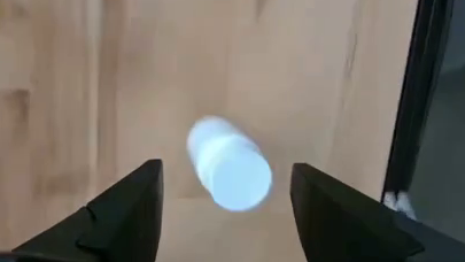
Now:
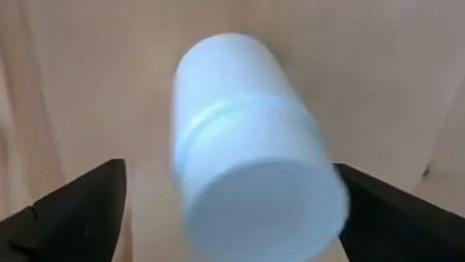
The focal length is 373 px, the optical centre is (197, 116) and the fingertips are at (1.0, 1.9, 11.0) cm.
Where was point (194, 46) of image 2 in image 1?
[197, 125]
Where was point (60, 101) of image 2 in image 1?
[125, 153]
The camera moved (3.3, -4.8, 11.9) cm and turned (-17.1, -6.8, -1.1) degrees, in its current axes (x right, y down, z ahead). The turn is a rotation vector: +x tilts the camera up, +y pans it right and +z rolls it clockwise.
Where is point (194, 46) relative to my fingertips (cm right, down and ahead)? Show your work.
In image 1: (197, 125)
Lens distortion: small
Without the rotation = (197, 125) rotated by (17.1, 6.8, 1.1) degrees = (244, 11)
Parallax in x = 244 − 194 = 50 px
Pixels from centre = 244 − 197 = 47 px
Depth = (focal length × move right − pixels from centre × move ahead) ÷ parallax = (373 × 3.3 − 47 × 11.9) ÷ 50 = (1230.9 − 559.3) ÷ 50 = 671.6 ÷ 50 = 13.4 cm
Right of the camera = (x − centre x) × depth ÷ focal length = (194 − 197) × 13.4 ÷ 373 = -0.1 cm
Down from the camera = (y − centre y) × depth ÷ focal length = (46 − 116) × 13.4 ÷ 373 = -2.5 cm
From the fingertips = (right, down, depth) − fingertips = (-0.1, -2.5, 13.4) − (1.0, 1.9, 11.0) = (-1.1, -4.4, 2.4) cm
Between the fingers? no
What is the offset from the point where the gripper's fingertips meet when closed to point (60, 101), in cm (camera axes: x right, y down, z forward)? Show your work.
In image 1: (125, 153)
Lens distortion: small
Without the rotation = (125, 153) rotated by (17.1, 6.8, 1.1) degrees = (170, 40)
Parallax in x = 170 − 60 = 110 px
Pixels from centre = 170 − 197 = -27 px
Depth = (focal length × move right − pixels from centre × move ahead) ÷ parallax = (373 × 3.3 − (-27) × 11.9) ÷ 110 = (1230.9 − (-321.3)) ÷ 110 = 1552.2 ÷ 110 = 14.1 cm
Right of the camera = (x − centre x) × depth ÷ focal length = (60 − 197) × 14.1 ÷ 373 = -5.2 cm
Down from the camera = (y − centre y) × depth ÷ focal length = (101 − 116) × 14.1 ÷ 373 = -0.6 cm
From the fingertips = (right, down, depth) − fingertips = (-5.2, -0.6, 14.1) − (1.0, 1.9, 11.0) = (-6.2, -2.5, 3.1) cm
Between the fingers? no
